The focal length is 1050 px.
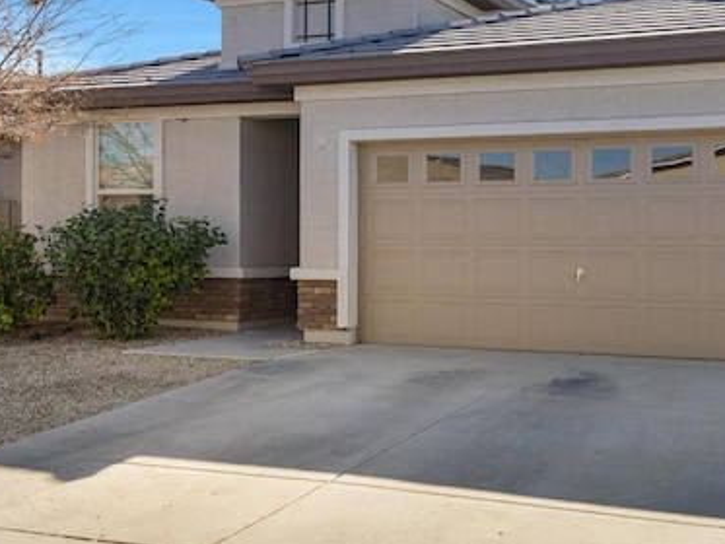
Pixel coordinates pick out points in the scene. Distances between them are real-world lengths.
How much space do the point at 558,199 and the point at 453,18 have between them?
17.2ft

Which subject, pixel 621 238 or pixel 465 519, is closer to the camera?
pixel 465 519

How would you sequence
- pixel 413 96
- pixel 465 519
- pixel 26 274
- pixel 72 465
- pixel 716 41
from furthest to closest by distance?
pixel 26 274
pixel 413 96
pixel 716 41
pixel 72 465
pixel 465 519

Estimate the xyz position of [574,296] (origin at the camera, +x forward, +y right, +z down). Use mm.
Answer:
(11125, 2278, 262)

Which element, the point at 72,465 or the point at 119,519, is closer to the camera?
the point at 119,519

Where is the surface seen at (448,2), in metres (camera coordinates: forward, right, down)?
(15.25, 1.26, -3.95)

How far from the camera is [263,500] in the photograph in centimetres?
649

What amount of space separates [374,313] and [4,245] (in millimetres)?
5184

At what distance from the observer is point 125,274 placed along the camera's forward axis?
42.4ft

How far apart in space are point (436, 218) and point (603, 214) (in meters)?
1.93

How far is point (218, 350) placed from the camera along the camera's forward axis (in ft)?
39.7

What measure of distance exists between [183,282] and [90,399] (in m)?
3.86

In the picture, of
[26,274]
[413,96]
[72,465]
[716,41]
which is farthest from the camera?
[26,274]

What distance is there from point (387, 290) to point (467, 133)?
2072mm

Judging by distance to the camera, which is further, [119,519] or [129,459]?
[129,459]

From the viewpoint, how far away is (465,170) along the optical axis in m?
11.7

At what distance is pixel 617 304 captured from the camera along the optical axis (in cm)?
1092

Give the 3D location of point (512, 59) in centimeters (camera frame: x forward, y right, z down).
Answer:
(1098, 159, -226)

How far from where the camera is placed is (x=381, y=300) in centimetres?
1222

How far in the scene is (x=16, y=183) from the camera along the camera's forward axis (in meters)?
19.7

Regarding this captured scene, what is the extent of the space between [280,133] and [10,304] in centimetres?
428

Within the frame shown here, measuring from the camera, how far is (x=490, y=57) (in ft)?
36.3

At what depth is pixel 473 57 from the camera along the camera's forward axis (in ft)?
36.5
